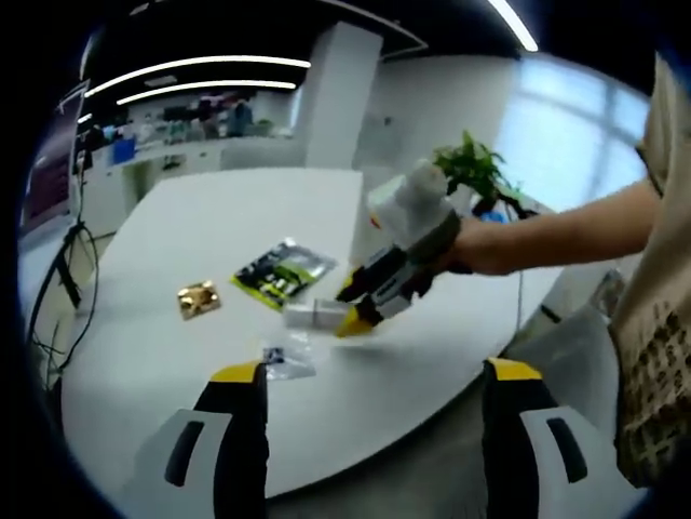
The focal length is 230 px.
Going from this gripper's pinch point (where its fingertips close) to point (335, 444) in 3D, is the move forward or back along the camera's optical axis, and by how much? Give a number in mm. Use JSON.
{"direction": "forward", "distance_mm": 40}

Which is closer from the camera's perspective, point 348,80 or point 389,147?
point 348,80

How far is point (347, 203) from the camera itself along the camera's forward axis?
0.719 metres

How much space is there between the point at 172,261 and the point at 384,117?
3.541 metres

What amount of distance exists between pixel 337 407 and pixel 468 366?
0.183m

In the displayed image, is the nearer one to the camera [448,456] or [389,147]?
[448,456]

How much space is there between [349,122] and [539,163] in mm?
2281

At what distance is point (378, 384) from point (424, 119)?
3.115 meters

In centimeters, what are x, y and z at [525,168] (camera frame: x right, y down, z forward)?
(155.5, -96.9, 172.3)

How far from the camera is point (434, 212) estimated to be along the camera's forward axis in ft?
0.602

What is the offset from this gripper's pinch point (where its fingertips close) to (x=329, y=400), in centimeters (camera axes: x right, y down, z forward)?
(-3.6, 8.7, 8.0)

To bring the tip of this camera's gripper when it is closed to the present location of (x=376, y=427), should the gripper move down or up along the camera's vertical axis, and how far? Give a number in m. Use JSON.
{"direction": "down", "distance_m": 0.109}

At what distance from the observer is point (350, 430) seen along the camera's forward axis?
7.08 inches

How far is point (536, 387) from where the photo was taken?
0.075 m

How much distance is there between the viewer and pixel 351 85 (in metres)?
2.193

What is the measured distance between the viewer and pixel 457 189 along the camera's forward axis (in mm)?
966

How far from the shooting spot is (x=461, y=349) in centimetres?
29.6

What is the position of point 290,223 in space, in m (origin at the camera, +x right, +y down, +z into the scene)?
(-0.184, -0.103, 0.522)

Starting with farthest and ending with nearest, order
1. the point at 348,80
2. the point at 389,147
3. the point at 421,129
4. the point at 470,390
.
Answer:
the point at 389,147, the point at 421,129, the point at 348,80, the point at 470,390

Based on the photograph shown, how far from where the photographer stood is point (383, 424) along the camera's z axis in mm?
192

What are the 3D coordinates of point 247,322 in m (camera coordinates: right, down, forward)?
(-0.155, 0.072, 0.260)

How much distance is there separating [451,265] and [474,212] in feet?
3.146

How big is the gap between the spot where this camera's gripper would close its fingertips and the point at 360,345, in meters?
0.158

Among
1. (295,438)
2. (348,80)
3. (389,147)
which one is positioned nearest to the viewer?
(295,438)

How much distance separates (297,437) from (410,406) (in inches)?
4.87

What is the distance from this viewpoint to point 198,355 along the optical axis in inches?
7.75
